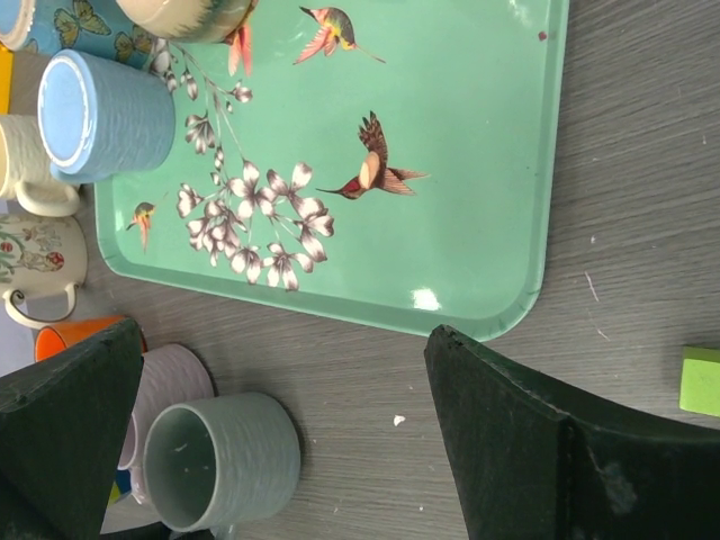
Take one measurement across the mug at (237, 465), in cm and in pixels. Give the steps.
Physical span ≈ 12.3 cm
Edges: (145, 480), (300, 456)
Span in the image = √((300 − 145)² + (480 − 456)²) = 157 px
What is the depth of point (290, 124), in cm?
36.5
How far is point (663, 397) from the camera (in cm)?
24.3
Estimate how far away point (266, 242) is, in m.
0.395
